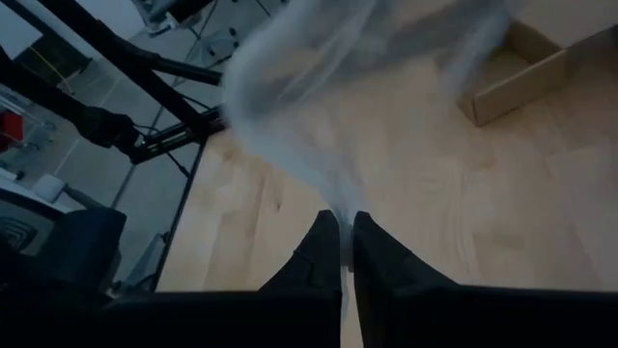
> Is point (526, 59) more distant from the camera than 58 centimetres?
No.
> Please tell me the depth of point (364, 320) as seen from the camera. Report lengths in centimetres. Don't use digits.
Eight centimetres.
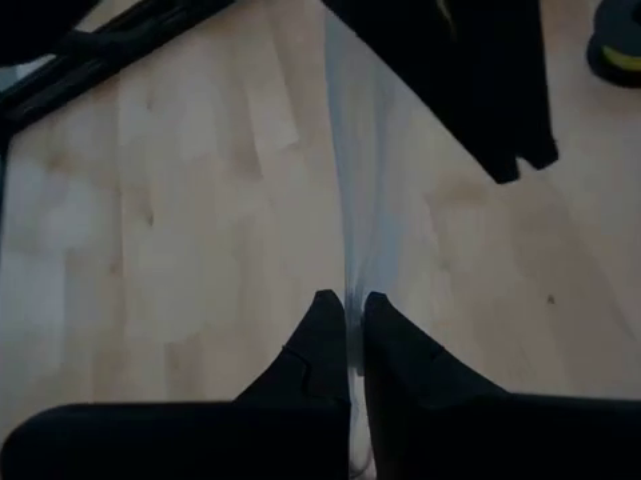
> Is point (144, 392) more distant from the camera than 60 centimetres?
No.
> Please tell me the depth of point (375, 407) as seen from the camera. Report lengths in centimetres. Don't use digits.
Eight centimetres.
